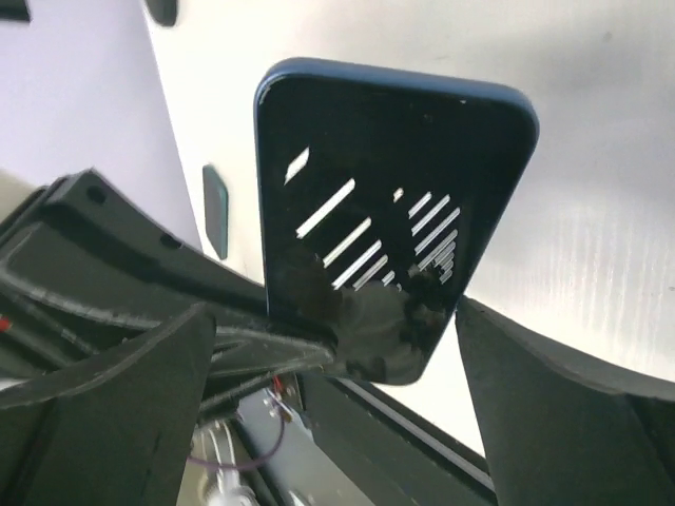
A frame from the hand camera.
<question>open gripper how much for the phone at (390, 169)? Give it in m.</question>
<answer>0.070 m</answer>
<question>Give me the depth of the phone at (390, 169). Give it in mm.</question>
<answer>111 mm</answer>
